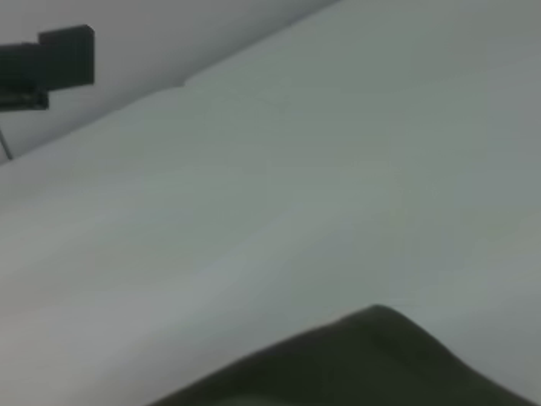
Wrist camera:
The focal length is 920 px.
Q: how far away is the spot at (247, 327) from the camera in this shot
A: Looks like 0.424 m.
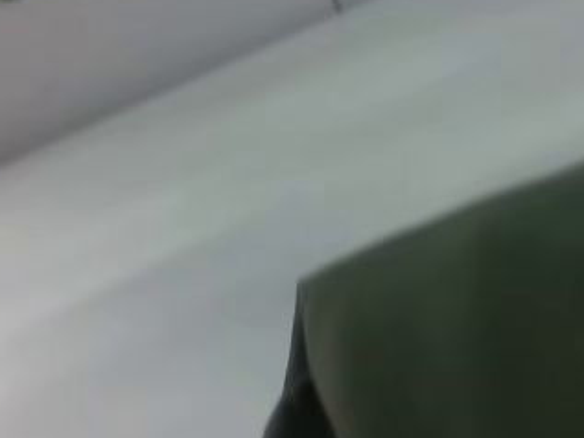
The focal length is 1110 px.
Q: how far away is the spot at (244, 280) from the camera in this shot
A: Looks like 0.486 m.
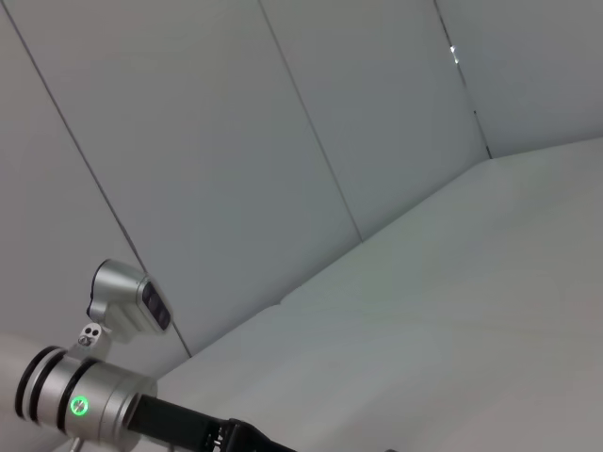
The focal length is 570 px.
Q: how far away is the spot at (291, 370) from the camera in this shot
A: Looks like 0.684 m.
